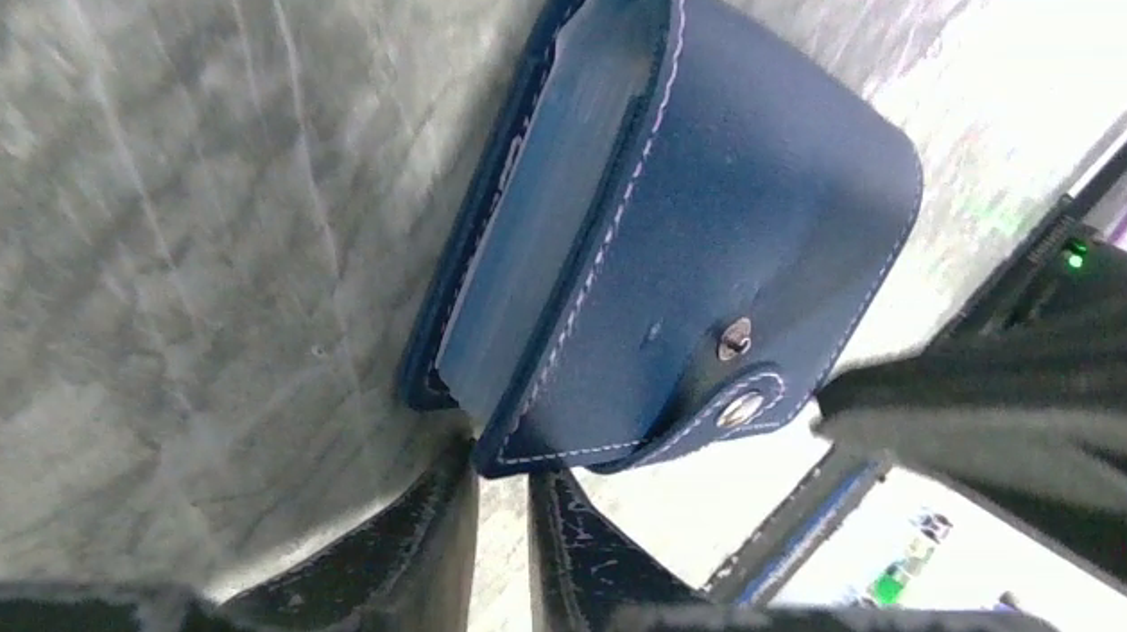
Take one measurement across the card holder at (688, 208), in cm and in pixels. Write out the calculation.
Real size ≈ 7.3 cm
Edge pixels: (520, 471), (776, 38)
Apparent size = √((776 − 520)² + (471 − 38)²) = 503 px
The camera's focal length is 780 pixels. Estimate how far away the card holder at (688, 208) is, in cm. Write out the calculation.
Depth = focal length × real size ÷ apparent size = 780 × 7.3 ÷ 503 = 11.3 cm
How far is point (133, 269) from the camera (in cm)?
8.6
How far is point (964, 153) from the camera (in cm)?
24.6
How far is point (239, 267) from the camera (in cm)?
9.5
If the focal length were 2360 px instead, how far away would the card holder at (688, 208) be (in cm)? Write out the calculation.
Depth = focal length × real size ÷ apparent size = 2360 × 7.3 ÷ 503 = 34.3 cm
